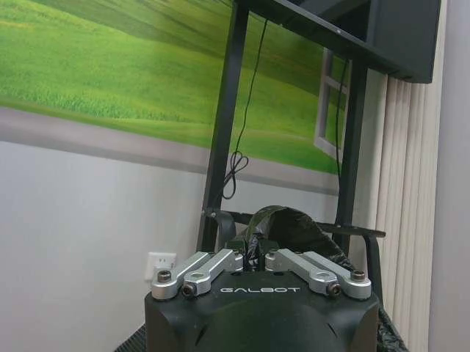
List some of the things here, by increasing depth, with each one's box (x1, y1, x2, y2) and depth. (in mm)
1. black metal TV stand: [197, 1, 385, 298]; 797 mm
2. white wall socket: [144, 252, 176, 282]; 865 mm
3. green landscape mural: [0, 0, 336, 173]; 875 mm
4. black television: [236, 0, 440, 83]; 974 mm
5. beige curtain: [355, 0, 447, 352]; 1108 mm

